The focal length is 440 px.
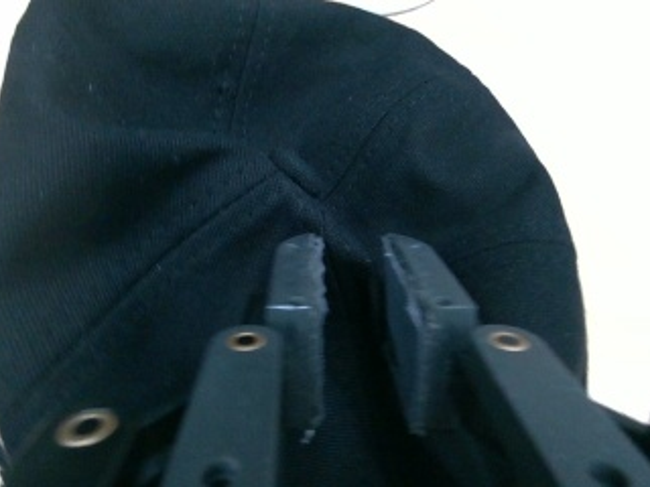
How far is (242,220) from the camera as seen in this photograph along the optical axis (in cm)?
14.1

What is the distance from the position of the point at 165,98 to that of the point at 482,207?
4.75 inches

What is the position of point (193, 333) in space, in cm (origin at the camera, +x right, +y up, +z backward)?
(-3.8, -2.6, -12.8)

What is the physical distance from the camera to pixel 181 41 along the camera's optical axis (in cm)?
16.4

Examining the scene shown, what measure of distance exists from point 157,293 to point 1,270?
48 mm

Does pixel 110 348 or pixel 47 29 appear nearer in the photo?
pixel 110 348

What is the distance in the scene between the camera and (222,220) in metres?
0.139

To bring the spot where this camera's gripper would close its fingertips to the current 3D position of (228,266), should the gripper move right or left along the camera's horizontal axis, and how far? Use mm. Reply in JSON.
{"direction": "left", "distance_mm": 36}

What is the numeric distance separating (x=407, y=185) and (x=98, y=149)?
0.335 ft

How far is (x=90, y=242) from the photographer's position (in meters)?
0.136

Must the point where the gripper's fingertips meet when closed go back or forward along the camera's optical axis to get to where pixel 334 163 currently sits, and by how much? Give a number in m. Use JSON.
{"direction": "forward", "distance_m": 0.047}

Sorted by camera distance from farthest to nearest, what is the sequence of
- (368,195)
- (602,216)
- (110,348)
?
(602,216)
(368,195)
(110,348)

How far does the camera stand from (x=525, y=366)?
64 millimetres

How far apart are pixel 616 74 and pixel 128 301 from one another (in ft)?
0.806

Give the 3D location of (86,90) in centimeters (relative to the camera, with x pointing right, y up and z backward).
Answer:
(-8.8, 5.7, -16.0)

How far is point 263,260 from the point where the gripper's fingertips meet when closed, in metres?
0.037

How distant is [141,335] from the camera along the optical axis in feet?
0.401

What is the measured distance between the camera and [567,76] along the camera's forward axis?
0.218 m

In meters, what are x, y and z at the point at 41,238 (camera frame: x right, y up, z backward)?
(-0.086, 0.002, -0.131)

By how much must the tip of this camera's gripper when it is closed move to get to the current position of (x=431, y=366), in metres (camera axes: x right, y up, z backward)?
(0.013, -0.015, 0.035)

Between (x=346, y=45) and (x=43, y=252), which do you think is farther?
(x=346, y=45)

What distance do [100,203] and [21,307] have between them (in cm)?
3.8

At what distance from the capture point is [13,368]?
11.6 cm

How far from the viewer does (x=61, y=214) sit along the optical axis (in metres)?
0.133

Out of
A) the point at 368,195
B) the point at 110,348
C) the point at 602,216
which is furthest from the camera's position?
the point at 602,216

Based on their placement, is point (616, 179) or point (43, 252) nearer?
point (43, 252)

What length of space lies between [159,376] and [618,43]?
268 mm
